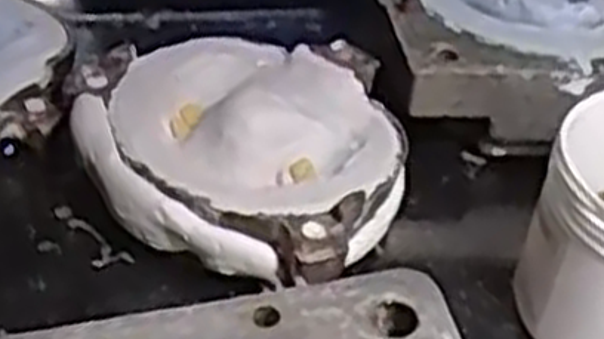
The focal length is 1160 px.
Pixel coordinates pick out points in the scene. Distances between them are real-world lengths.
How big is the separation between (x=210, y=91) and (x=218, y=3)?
11.7 centimetres

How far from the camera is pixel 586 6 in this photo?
1.476 ft

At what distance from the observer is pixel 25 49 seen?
0.412 m

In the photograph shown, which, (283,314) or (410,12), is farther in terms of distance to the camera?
(410,12)

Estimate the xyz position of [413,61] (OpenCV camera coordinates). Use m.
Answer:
(0.038, -0.037, 0.411)

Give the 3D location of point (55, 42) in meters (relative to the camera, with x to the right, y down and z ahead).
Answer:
(-0.089, -0.047, 0.415)

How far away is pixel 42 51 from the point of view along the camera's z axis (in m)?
0.413

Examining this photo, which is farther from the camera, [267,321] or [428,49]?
[428,49]

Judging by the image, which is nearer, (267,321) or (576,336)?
(267,321)

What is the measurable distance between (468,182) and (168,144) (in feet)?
0.400

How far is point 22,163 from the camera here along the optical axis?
400mm

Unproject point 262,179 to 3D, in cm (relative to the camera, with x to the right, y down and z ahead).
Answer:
(-1.3, 0.3, 37.5)

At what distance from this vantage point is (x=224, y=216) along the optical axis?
13.87 inches

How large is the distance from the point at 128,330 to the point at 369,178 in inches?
4.91

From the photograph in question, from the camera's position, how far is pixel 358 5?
544mm

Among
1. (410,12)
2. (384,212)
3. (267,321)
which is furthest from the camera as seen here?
(410,12)

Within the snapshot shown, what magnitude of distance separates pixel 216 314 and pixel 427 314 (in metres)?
0.049

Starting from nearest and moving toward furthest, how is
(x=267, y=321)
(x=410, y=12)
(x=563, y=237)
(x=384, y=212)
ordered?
(x=267, y=321), (x=563, y=237), (x=384, y=212), (x=410, y=12)

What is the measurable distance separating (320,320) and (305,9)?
268 mm

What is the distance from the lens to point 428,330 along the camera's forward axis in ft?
0.898

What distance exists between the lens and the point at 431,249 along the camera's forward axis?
0.455 m

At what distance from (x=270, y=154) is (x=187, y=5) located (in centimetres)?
14.4

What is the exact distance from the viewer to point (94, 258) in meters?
0.367
